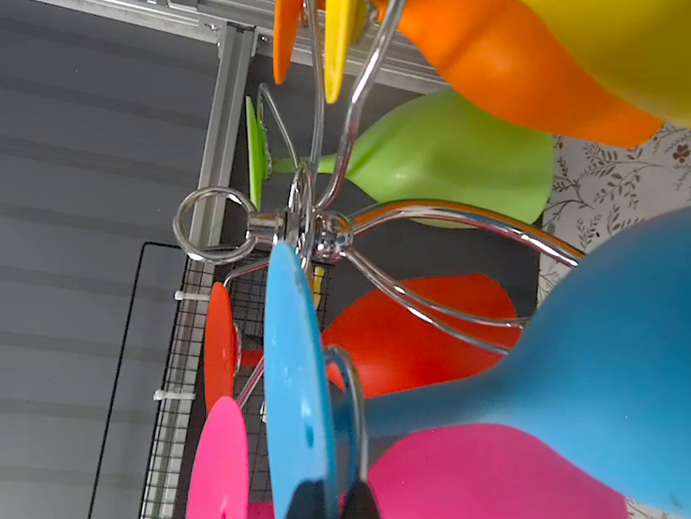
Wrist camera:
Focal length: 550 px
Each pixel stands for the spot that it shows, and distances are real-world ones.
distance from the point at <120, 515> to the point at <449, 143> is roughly 18.7 inches
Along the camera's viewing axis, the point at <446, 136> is 11.5 inches out.
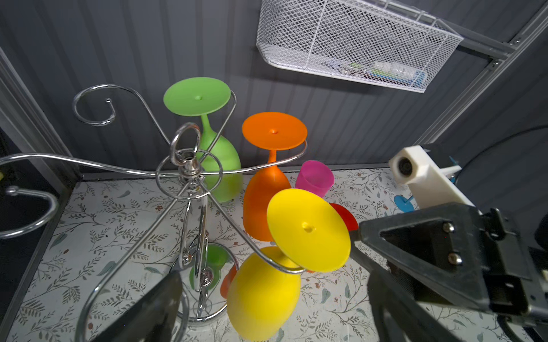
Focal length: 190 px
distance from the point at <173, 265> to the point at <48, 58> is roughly 16.5 inches
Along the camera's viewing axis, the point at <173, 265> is 15.9 inches out.
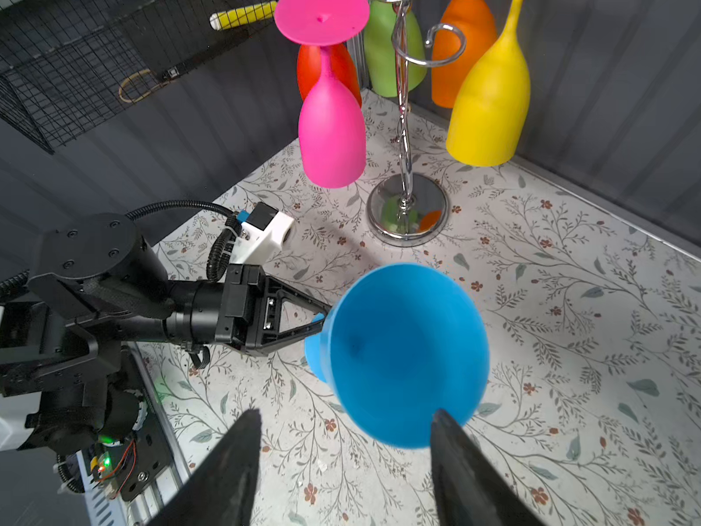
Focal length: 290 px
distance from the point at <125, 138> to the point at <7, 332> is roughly 15.7 inches
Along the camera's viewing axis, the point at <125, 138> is 19.8 inches out.
